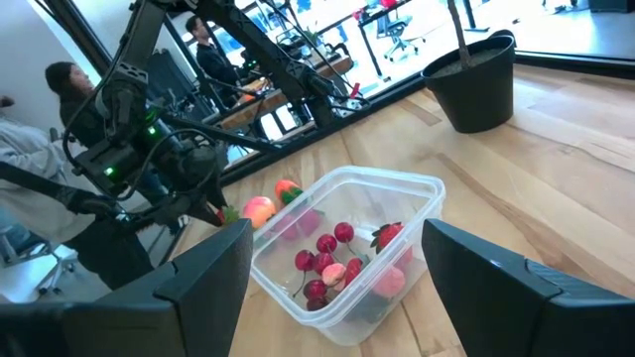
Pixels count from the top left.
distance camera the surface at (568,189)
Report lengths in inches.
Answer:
11.9 in
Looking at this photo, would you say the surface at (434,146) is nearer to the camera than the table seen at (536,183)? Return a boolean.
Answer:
false
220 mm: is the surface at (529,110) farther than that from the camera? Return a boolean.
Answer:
true
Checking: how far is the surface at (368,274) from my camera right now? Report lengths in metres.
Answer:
0.239 m
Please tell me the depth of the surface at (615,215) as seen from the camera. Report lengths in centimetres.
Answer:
26.1 cm
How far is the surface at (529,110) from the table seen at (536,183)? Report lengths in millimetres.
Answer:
171 mm
